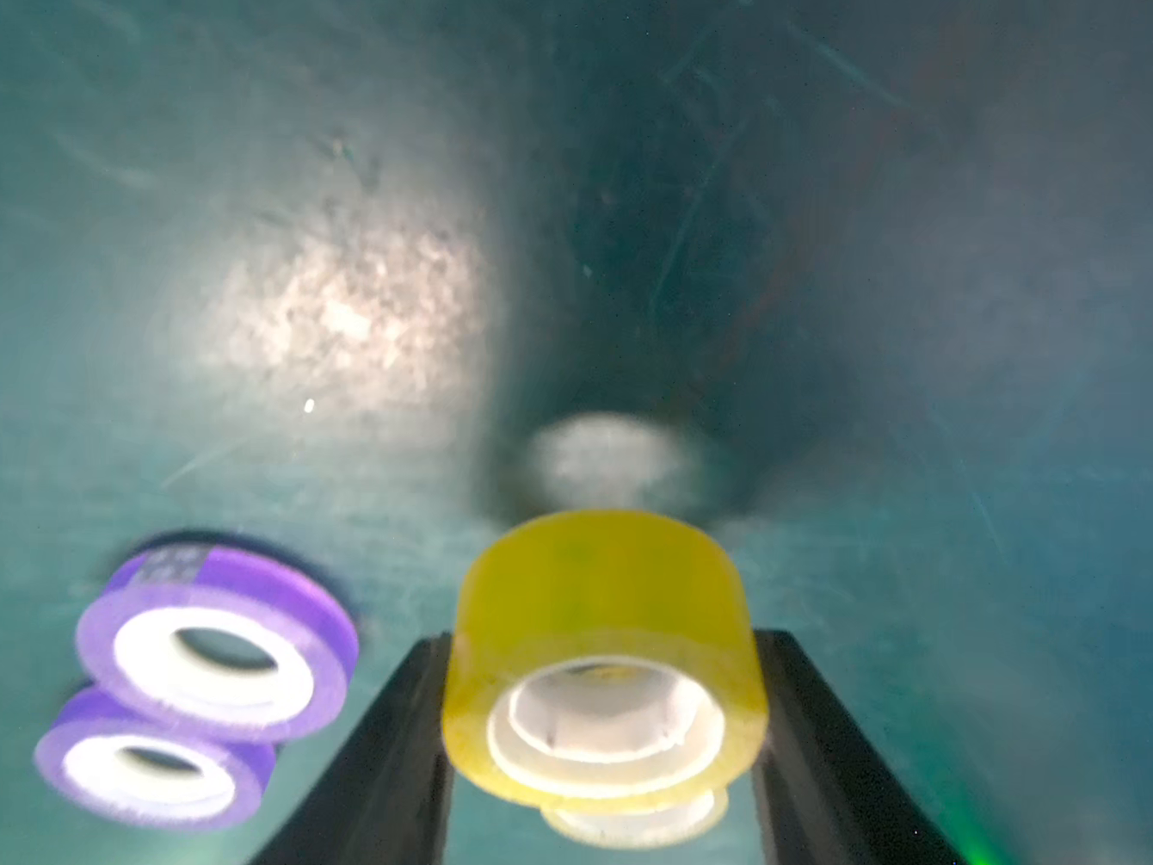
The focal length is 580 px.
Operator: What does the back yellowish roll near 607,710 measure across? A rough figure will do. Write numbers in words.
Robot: Forty-three millimetres.
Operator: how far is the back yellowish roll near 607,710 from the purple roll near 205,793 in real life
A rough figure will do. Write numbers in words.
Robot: One hundred thirty-two millimetres.
